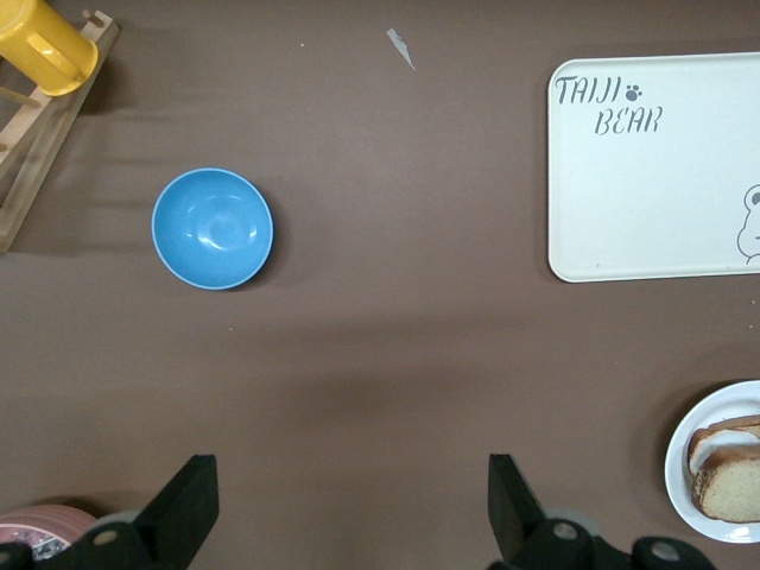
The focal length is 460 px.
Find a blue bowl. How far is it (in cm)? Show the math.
Location: (211, 219)
Edge pixels: (168, 185), (255, 272)
Apparent size = sqrt((255 - 168)^2 + (272 - 185)^2) = 123 px
True size ≈ 13.4 cm
Distance = focal length * true size / apparent size = 460 * 13.4 / 123 = 50.1 cm
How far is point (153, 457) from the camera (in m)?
0.595
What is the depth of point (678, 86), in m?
0.549
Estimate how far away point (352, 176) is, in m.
0.555
